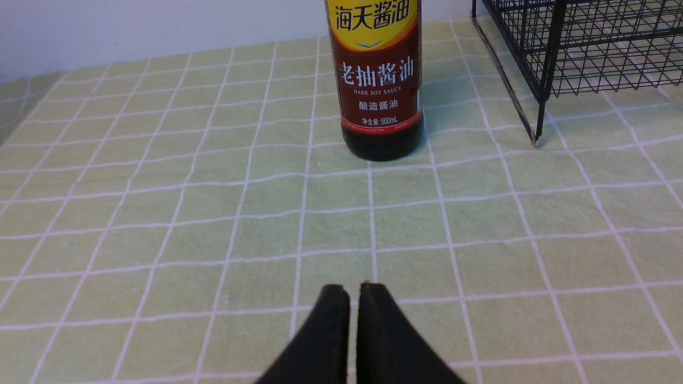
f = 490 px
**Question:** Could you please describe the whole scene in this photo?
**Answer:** A bottle labelled as dark soy sauce stands on a pale greenish surface marked with light lines, with its top out of view. Part of a black wire mesh object is at the upper right. The dark tips of a gripper reach in from the bottom edge.

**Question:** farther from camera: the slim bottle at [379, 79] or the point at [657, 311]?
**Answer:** the slim bottle at [379, 79]

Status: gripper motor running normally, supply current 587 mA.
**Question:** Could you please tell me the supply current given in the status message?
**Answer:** 587 mA

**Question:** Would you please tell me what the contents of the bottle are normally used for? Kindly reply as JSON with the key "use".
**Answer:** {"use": "seasoning and colouring food"}

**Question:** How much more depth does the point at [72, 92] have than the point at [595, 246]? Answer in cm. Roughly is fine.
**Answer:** approximately 22 cm

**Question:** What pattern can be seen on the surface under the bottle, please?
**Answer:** A grid of pale lines

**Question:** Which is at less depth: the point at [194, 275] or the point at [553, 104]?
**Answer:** the point at [194, 275]

